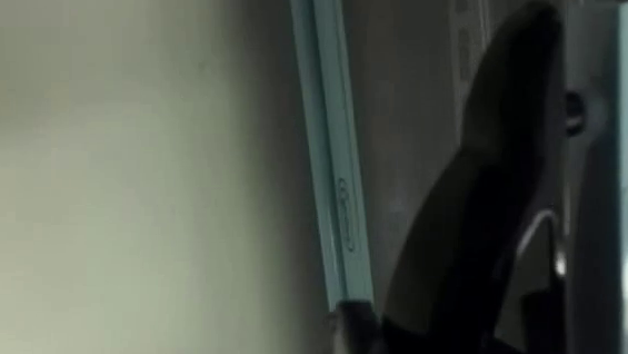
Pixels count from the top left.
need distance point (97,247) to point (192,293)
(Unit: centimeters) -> 5
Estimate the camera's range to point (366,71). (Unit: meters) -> 0.27
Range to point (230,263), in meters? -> 0.30
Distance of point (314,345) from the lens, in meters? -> 0.34
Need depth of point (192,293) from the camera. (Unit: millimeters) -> 290
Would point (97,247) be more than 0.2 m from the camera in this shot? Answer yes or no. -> Yes.
